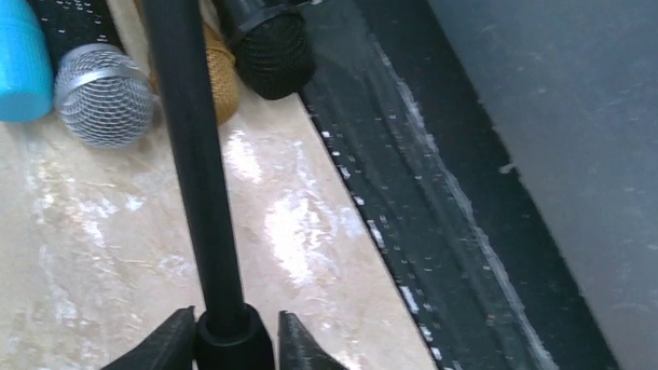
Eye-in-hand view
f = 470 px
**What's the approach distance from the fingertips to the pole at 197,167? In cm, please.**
Around 0.7 centimeters

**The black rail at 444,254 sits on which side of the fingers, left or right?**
Right

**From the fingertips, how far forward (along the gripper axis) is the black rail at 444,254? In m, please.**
Around 0.112 meters

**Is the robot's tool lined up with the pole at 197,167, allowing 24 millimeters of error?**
No

